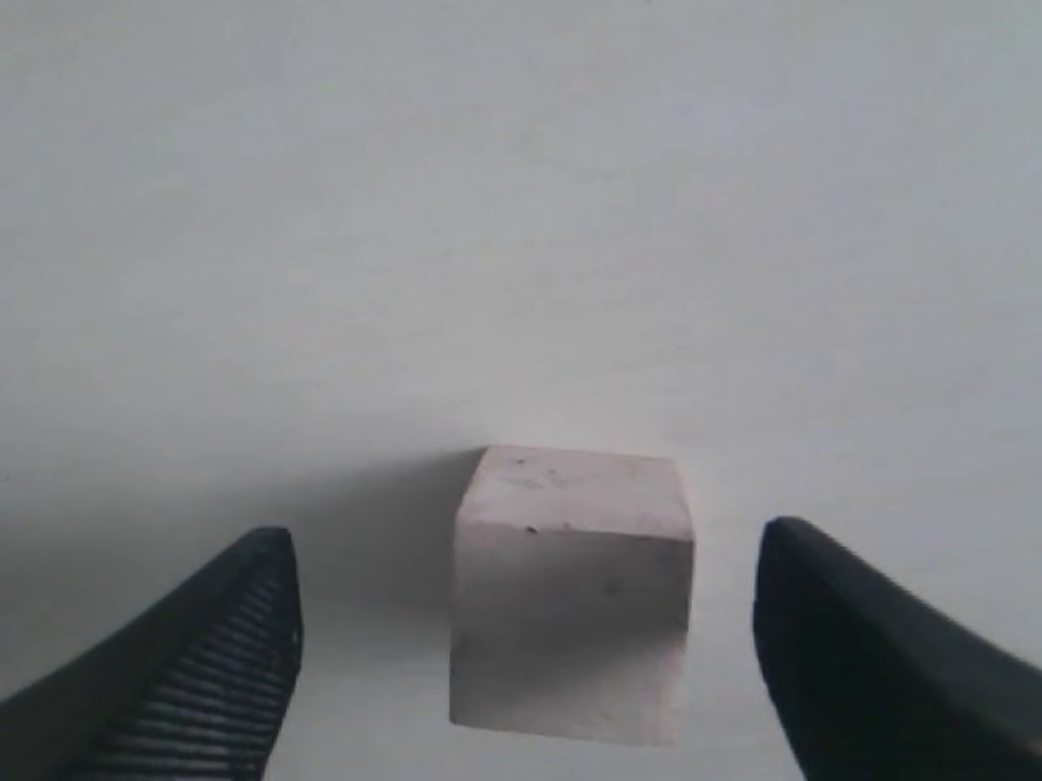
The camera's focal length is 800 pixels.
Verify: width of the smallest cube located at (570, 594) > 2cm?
yep
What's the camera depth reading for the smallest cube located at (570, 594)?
13.5cm
